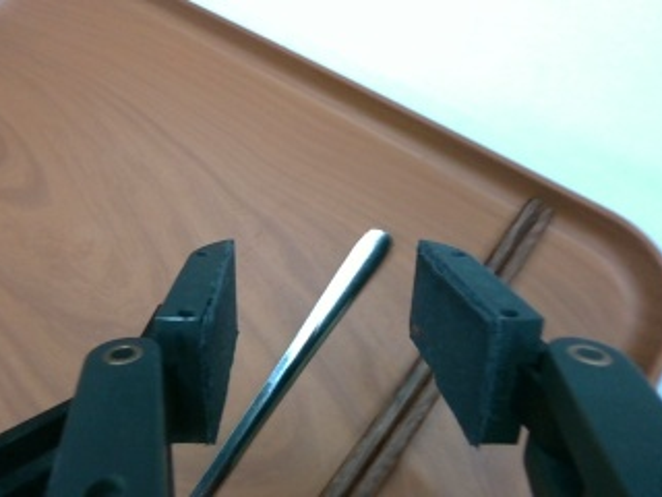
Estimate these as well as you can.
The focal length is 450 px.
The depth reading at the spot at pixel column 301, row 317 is 160 mm.
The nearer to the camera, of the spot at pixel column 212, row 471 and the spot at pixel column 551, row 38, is the spot at pixel column 212, row 471.
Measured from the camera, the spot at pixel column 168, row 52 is 227 mm away.
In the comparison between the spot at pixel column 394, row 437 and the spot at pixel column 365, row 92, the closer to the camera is the spot at pixel column 394, row 437.
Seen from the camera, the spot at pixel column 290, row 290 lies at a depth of 165 mm.
